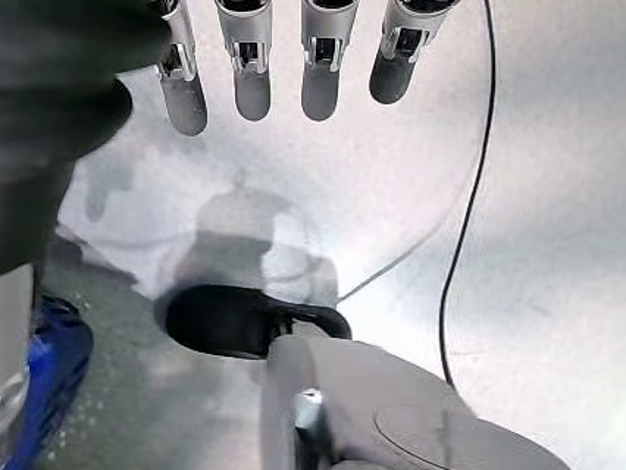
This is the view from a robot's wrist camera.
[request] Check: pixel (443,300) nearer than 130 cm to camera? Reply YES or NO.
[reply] YES
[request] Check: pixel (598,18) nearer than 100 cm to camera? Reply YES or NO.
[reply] YES
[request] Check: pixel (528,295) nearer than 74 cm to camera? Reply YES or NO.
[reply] YES
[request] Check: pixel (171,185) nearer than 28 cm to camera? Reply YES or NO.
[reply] NO
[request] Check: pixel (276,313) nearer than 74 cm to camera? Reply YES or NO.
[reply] YES
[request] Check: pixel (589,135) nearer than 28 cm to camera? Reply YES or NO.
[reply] NO
